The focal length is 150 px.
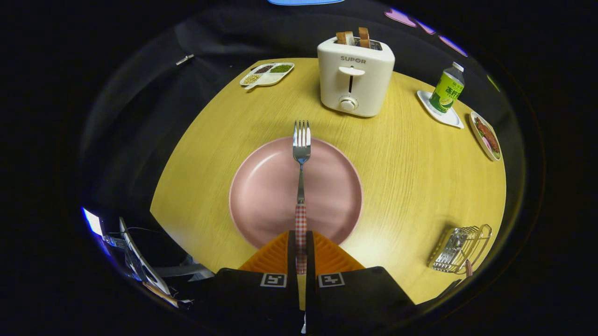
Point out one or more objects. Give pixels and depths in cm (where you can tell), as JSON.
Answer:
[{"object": "green bottle", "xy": [447, 89]}, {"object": "white toaster", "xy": [354, 79], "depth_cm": 19.1}, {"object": "wire cutlery holder", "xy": [460, 249]}, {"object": "pink plate", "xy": [261, 187], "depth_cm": 24.6}, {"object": "divided snack dish", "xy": [267, 73], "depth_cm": 39.2}, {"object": "fork", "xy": [301, 154], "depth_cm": 18.4}]

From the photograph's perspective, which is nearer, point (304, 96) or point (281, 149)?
point (281, 149)

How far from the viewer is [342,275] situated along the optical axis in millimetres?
63

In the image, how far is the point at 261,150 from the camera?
0.246 metres

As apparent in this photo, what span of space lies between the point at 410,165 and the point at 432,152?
0.261 feet

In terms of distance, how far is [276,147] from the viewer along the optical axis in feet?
0.835

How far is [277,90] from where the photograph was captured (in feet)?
1.187

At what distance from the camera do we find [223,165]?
0.285 meters

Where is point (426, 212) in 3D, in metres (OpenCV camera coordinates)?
(0.214, 0.075, 0.194)

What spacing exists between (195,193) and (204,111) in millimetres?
315

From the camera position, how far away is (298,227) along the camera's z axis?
14.6 cm

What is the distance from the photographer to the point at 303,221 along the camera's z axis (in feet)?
0.489

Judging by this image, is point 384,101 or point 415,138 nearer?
point 415,138

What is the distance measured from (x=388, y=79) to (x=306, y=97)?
0.685ft

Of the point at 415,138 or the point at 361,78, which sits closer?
the point at 361,78

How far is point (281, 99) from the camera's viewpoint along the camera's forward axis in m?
0.341

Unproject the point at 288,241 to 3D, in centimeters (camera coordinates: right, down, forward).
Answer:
(-1.2, 6.6, 12.0)

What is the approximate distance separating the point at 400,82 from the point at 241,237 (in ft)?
2.068
